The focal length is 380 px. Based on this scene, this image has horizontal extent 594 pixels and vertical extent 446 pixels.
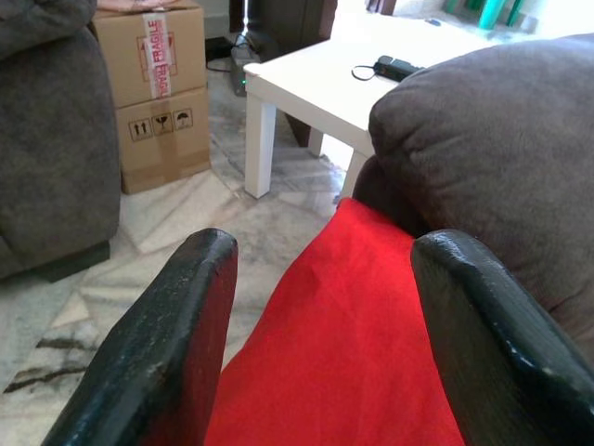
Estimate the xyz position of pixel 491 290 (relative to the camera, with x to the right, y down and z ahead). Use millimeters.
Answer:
(35, 12, 68)

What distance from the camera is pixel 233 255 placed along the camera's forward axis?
9.8 centimetres

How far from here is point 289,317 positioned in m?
0.341

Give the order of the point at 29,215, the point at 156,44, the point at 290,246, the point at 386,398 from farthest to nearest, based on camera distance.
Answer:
the point at 290,246, the point at 156,44, the point at 29,215, the point at 386,398

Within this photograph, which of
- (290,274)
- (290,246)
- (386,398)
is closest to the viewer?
(386,398)

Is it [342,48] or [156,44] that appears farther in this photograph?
[342,48]

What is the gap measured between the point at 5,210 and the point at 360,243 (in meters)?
0.561

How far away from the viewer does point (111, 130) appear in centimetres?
60.3

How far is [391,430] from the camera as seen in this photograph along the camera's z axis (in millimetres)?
268

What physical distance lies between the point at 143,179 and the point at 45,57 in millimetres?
451

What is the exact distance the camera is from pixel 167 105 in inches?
32.96

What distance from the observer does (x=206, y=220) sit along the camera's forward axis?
90.5 cm

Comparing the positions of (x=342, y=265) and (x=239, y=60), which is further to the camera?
(x=239, y=60)

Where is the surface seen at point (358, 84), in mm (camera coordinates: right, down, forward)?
(118, -278, 758)

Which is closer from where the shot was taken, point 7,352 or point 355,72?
point 7,352

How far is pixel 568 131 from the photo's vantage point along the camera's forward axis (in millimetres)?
280

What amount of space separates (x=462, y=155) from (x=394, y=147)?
5.8 centimetres

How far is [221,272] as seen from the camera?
0.271 feet

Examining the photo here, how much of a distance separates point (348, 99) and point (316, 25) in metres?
0.351

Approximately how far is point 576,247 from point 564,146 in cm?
7.4

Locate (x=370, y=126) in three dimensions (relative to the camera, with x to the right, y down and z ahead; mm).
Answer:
(64, -86, 339)

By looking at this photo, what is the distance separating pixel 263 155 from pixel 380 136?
0.580 metres

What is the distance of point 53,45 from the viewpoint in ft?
1.560
